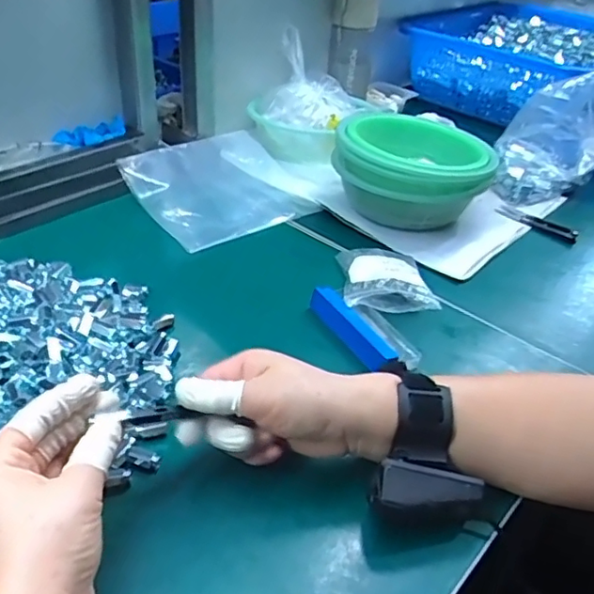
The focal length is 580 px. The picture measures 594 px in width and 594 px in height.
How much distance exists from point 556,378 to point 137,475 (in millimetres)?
294

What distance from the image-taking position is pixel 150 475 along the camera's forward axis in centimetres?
39.5

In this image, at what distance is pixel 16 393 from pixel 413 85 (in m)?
0.898

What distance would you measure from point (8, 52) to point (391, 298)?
19.67 inches

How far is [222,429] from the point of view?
1.215 ft

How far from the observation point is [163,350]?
0.483m

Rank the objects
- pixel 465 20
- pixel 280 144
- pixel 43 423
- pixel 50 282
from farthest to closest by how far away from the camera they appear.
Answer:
1. pixel 465 20
2. pixel 280 144
3. pixel 50 282
4. pixel 43 423

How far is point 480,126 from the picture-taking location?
1.007 metres

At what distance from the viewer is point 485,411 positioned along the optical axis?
15.42 inches

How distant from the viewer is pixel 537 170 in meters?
0.775

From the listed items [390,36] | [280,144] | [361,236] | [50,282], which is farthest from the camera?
[390,36]

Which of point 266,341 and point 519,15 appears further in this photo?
point 519,15

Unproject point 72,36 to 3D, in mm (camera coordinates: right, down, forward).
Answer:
(-256, -298, 665)

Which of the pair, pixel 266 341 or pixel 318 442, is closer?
pixel 318 442

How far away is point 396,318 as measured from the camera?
21.17 inches

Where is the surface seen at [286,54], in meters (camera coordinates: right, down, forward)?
(-0.015, -0.338, 0.813)

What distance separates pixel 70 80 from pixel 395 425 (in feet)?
1.887

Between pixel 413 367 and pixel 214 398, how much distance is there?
0.209 meters

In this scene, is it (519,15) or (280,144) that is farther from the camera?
(519,15)

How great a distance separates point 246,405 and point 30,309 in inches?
9.17

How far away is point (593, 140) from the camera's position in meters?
0.782

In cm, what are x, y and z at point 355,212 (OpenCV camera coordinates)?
(7.0, -10.1, 69.7)

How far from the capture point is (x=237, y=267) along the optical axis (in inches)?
24.09
